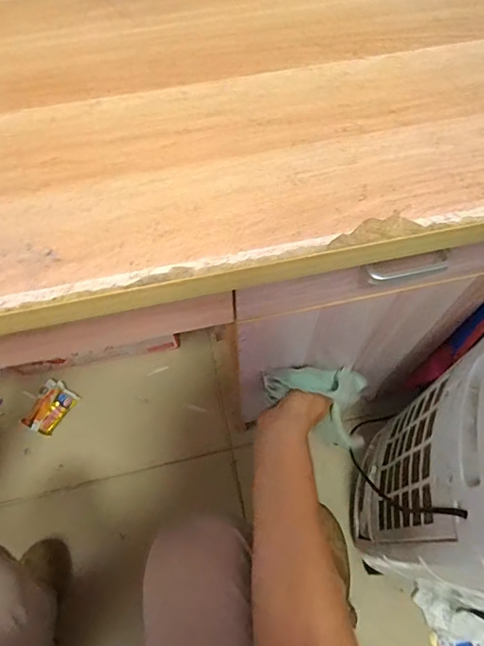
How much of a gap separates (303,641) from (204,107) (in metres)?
0.402

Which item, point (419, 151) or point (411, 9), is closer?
point (419, 151)

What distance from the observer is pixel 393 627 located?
0.773 meters

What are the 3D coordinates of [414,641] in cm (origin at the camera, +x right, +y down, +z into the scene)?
(27.6, 50.3, 76.7)

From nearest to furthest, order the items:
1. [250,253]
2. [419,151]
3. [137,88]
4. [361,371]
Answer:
[250,253], [419,151], [137,88], [361,371]

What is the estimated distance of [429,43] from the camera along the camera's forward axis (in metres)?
0.318

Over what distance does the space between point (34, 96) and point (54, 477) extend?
0.762 metres

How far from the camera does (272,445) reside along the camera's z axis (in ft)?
1.594

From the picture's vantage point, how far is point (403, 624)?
77.5 cm

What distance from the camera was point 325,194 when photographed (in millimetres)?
259

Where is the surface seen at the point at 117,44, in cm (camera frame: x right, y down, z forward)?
(-9.9, -22.2, 32.7)

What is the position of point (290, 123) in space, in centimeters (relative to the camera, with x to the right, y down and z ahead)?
(3.3, -13.5, 28.4)

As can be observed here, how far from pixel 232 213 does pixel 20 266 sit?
12.3cm

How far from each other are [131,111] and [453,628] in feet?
2.960

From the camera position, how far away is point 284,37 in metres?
0.324

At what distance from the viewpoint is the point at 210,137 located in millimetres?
281

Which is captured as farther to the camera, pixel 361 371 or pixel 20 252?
pixel 361 371

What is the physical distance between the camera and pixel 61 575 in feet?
2.701

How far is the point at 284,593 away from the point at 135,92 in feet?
1.360

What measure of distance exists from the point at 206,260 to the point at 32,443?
2.662 ft

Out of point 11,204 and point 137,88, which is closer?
point 11,204

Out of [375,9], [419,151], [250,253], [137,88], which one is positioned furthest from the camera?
[375,9]

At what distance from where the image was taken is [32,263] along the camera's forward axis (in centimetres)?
24.1
